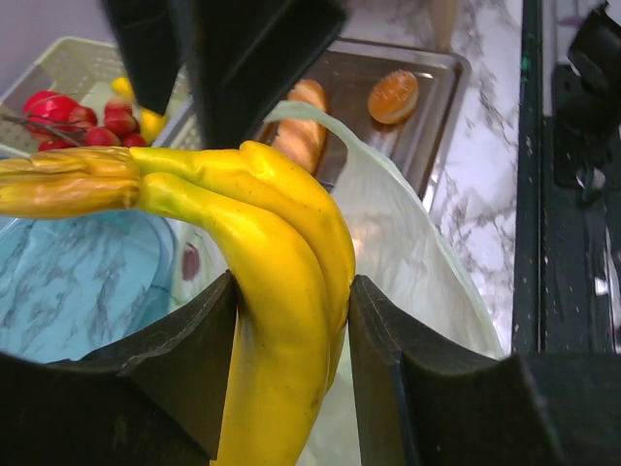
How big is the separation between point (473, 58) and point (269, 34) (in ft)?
1.682

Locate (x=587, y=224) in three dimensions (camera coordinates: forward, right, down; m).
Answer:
(0.419, 0.306, -0.014)

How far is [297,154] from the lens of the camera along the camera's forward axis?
0.476m

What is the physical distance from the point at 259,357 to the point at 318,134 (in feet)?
1.342

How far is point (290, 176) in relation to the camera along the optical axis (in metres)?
0.120

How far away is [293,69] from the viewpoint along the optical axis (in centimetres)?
15.3

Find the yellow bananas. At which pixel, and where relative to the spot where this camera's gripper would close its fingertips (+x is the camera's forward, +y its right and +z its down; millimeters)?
(272,243), offset (-38, -6, -17)

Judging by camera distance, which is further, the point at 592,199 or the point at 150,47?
the point at 592,199

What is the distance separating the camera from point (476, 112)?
1.671ft

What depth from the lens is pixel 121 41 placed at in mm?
179

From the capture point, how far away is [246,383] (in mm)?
128

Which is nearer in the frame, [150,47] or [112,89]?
[150,47]

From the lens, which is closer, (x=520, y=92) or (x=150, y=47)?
(x=150, y=47)

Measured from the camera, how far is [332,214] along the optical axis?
0.124 m

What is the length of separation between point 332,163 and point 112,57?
1.270 ft

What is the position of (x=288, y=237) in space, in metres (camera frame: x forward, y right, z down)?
(0.115, -0.007, 0.000)

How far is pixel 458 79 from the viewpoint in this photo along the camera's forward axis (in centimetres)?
53.6

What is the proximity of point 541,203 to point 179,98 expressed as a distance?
53.0 centimetres
